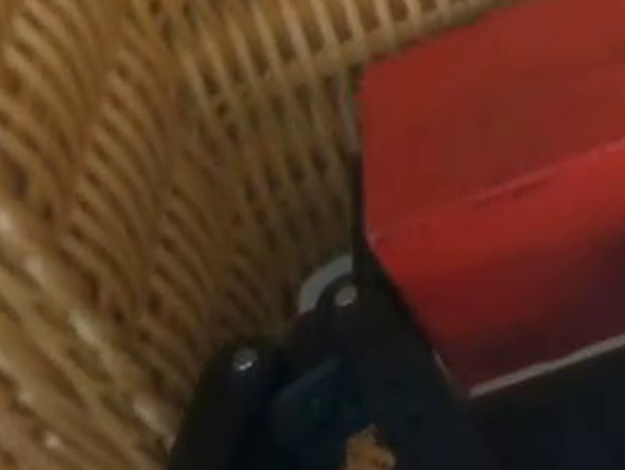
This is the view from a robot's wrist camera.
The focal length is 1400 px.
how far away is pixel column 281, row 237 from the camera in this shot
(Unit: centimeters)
28.7 cm
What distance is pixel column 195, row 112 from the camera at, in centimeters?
27.0 cm
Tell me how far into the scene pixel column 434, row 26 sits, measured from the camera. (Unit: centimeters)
26.1 cm
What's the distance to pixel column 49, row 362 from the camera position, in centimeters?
24.1 cm
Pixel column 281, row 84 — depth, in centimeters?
26.6 cm
